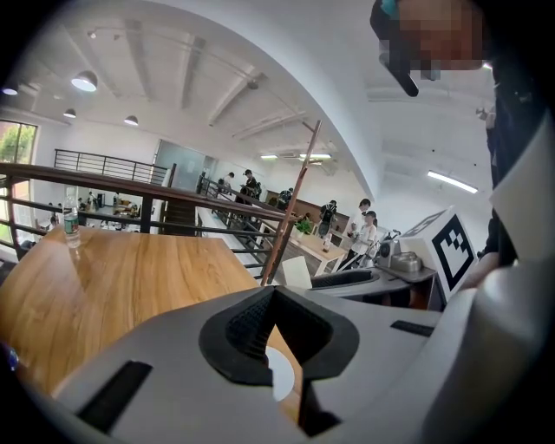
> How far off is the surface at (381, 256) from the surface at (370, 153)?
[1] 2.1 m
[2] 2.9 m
[2]
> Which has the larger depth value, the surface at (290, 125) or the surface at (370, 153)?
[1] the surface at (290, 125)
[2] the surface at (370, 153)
[1]
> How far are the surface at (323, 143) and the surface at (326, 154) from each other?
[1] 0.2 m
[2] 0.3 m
[2]
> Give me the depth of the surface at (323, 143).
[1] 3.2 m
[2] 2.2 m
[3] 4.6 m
[1]
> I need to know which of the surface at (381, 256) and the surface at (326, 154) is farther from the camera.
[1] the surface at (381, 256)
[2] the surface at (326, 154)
[2]
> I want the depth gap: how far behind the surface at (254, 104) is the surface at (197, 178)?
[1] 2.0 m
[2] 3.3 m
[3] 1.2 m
[1]
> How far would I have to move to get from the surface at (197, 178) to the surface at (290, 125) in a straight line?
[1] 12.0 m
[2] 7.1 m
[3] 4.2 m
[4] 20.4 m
[3]
